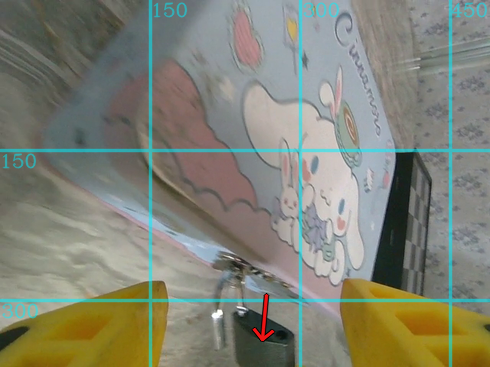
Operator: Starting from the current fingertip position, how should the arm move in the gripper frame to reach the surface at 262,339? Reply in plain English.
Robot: 0.4 cm right, 4.2 cm down and 1.6 cm forward in the gripper frame.
